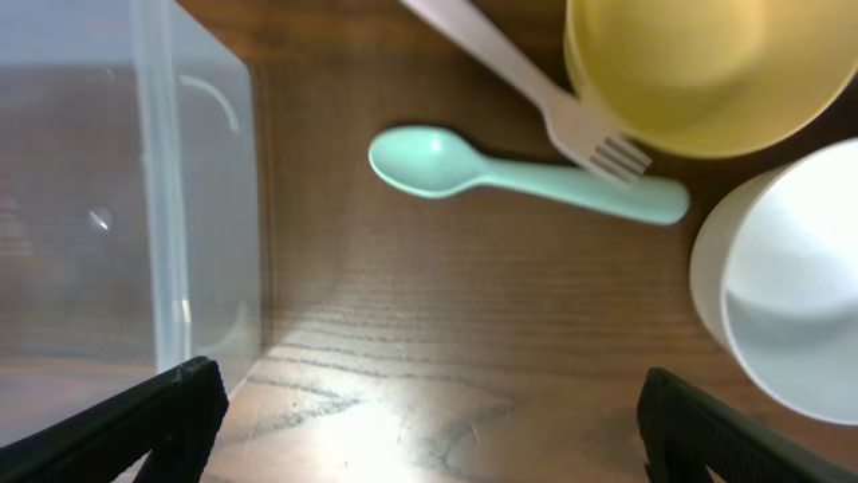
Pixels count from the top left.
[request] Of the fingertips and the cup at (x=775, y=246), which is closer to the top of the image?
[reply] the cup at (x=775, y=246)
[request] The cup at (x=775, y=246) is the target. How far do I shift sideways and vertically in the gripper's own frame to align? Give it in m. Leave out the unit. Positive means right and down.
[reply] 0.178, 0.023
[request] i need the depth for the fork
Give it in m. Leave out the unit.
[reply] 0.215
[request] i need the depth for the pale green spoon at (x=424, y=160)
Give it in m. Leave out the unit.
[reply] 0.215
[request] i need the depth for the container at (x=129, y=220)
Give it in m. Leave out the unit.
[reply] 0.231
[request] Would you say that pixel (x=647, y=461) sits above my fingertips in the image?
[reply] no
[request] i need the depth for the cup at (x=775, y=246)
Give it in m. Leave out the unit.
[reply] 0.219
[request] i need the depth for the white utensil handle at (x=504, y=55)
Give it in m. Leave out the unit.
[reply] 0.215
